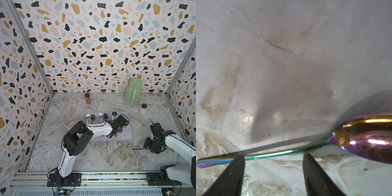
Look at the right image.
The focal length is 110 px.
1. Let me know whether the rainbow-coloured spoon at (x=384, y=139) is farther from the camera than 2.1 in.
Yes
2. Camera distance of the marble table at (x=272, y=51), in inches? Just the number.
2.6
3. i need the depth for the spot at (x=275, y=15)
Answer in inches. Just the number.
2.4
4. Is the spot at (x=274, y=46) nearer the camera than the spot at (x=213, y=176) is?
Yes
